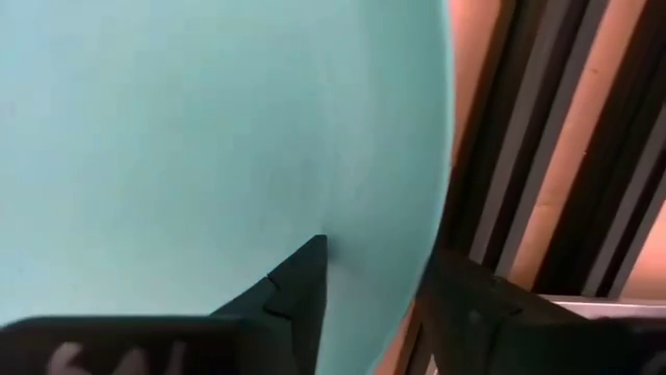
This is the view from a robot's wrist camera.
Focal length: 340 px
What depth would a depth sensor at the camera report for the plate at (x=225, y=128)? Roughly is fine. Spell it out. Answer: four inches
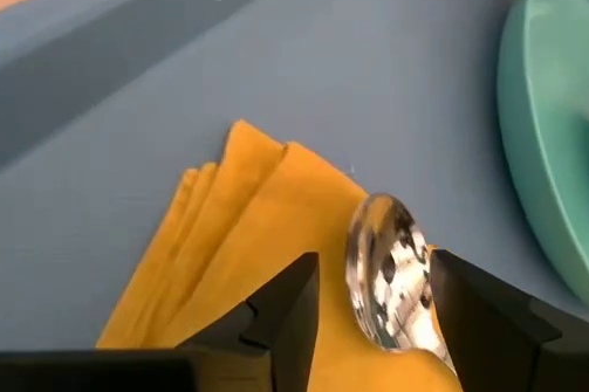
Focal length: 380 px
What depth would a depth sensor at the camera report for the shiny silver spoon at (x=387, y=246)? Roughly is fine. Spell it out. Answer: five inches
